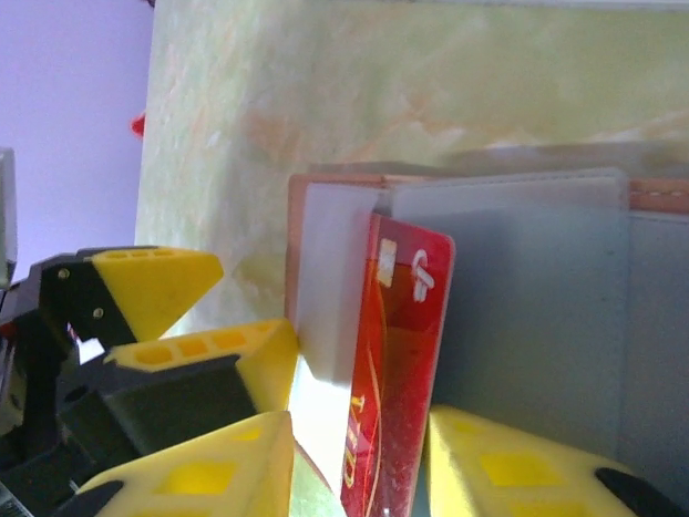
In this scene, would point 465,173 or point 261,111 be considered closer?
point 465,173

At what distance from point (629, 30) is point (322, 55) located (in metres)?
0.12

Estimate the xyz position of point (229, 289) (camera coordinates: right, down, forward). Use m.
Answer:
(-0.065, 0.018, 0.245)

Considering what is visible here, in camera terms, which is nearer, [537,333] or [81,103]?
[537,333]

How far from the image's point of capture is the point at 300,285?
6.59 inches

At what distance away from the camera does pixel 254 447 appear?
0.242 ft

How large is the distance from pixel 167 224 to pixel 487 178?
0.35 m

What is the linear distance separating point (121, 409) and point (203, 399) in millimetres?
21

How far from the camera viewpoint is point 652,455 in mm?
70

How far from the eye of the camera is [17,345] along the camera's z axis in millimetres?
156

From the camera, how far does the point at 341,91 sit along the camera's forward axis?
159mm

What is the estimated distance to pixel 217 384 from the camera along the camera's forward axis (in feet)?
0.42

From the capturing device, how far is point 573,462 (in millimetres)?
65

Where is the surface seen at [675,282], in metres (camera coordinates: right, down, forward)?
(0.053, 0.004, 0.068)

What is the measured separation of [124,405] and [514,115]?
122 millimetres

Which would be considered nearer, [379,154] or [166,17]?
[379,154]

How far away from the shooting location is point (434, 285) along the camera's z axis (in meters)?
0.08
